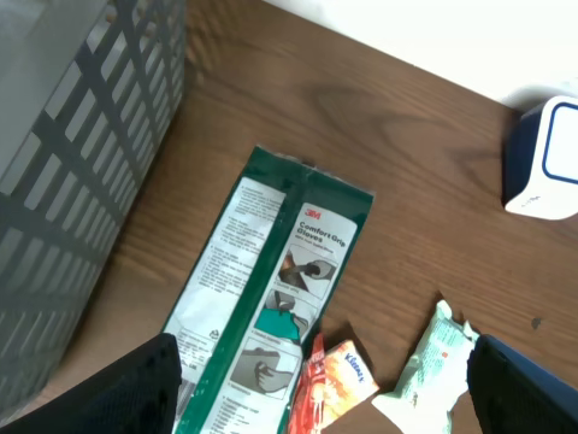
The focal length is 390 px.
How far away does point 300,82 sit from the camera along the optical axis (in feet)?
1.52

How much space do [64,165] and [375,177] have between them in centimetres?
32.7

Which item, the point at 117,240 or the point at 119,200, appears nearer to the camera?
the point at 119,200

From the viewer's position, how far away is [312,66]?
473 millimetres

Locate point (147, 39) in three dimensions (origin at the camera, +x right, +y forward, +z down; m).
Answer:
(-0.081, 0.233, -0.103)

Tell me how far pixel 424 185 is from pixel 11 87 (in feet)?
1.33

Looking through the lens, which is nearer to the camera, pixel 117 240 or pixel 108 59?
pixel 108 59

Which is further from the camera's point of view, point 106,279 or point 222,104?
point 222,104

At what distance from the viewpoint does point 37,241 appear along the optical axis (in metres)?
0.19

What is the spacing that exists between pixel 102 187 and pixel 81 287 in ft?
0.27

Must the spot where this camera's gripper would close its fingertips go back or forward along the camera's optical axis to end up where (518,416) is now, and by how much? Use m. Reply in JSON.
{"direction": "back", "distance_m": 0.023}

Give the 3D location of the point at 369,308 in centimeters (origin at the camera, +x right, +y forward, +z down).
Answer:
(8.4, 40.4, 9.5)

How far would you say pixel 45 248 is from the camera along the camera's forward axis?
0.20 meters

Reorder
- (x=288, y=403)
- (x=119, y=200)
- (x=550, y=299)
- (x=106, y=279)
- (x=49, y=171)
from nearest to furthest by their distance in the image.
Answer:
(x=49, y=171) < (x=119, y=200) < (x=288, y=403) < (x=106, y=279) < (x=550, y=299)

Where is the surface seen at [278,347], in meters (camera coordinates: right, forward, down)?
(-0.008, 0.346, 0.115)

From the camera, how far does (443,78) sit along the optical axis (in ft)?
1.64

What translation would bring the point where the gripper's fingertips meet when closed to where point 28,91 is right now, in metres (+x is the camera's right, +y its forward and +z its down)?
(-0.089, 0.035, -0.074)

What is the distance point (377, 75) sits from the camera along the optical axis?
48.4 centimetres

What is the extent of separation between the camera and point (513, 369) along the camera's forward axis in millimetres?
72

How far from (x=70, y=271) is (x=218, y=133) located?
0.23m

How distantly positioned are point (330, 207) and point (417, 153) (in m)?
0.14

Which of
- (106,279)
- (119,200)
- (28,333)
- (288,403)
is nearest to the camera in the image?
(28,333)

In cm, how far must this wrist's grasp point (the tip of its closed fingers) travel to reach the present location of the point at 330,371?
28.1

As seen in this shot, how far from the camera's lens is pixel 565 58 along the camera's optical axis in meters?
0.41

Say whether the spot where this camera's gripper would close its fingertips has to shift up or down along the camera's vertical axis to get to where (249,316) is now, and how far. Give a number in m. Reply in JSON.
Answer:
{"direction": "down", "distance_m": 0.057}

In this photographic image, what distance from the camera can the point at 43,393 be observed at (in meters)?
0.35

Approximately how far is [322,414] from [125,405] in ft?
1.00
